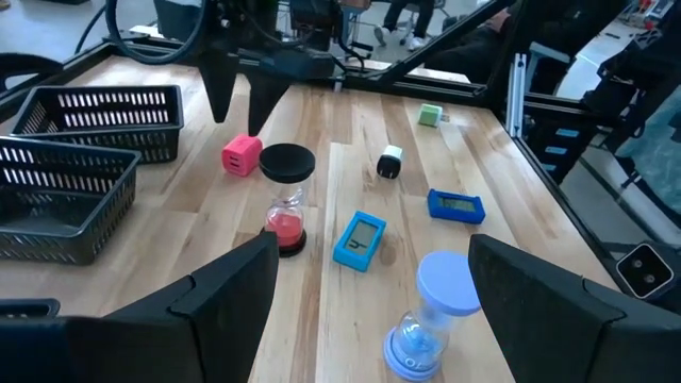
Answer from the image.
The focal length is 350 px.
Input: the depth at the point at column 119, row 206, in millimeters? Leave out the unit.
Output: 319
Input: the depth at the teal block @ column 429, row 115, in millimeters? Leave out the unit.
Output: 584
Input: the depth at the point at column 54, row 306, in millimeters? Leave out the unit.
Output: 207
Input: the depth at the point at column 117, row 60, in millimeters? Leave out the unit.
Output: 620
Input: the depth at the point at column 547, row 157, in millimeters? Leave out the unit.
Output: 756
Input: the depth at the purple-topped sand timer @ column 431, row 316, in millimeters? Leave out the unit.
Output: 222
